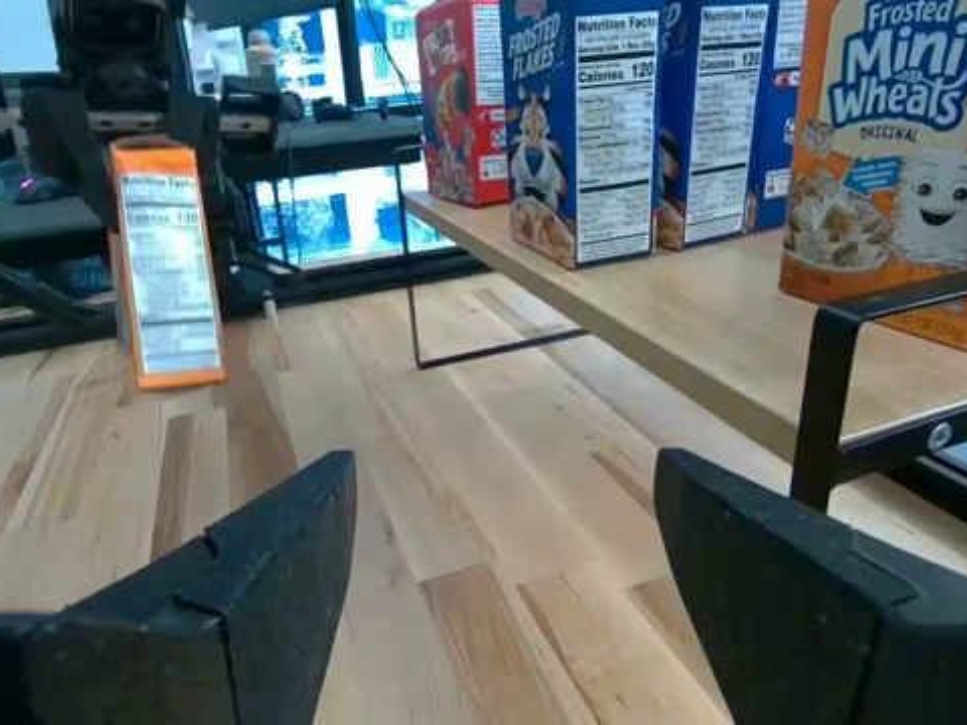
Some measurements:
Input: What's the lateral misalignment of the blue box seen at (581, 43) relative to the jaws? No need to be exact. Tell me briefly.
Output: Just about 4 cm right.
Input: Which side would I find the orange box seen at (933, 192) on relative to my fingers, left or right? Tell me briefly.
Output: Confirmed: right.
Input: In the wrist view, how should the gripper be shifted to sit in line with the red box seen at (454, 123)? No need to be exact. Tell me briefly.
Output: Roughly 1 cm left and 5 cm up.
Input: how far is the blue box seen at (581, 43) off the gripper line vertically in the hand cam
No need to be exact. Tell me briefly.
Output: 8 cm up in the tool frame.
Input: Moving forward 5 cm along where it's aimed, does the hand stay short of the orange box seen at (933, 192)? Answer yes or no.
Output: yes
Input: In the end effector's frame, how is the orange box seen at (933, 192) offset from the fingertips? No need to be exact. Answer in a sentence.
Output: You'd move 13 cm right, 4 cm up and 10 cm forward.
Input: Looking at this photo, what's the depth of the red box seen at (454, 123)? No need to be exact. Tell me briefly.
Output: 43 cm, roughly.
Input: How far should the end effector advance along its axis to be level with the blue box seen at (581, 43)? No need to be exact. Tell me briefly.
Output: The blue box seen at (581, 43): 18 cm.
